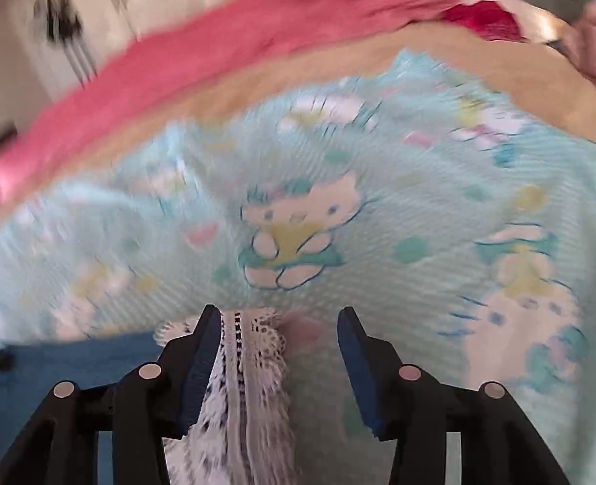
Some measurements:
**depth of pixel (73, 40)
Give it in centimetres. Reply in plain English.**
Relative to the camera, pixel (73, 40) sits at a depth of 191.7 cm.

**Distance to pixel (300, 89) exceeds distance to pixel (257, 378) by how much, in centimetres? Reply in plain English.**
The extra depth of pixel (300, 89) over pixel (257, 378) is 25.2 cm.

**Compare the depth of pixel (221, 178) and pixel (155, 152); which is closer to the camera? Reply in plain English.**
Pixel (221, 178) and pixel (155, 152) differ in depth, and the closer of them is pixel (221, 178).

